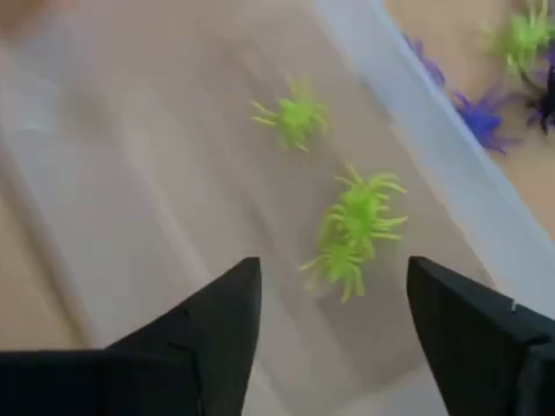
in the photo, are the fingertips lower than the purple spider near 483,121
Yes.
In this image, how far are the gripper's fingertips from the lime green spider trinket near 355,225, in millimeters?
About 54 mm straight-line.
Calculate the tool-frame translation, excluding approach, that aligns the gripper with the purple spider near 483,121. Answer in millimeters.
Shift 61 mm to the right and 36 mm up.
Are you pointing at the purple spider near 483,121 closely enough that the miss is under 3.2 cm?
No
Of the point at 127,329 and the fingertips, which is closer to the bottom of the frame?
The point at 127,329 is nearer the bottom of the frame than the fingertips.
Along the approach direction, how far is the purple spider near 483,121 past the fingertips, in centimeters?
About 5.7 cm, forward only.
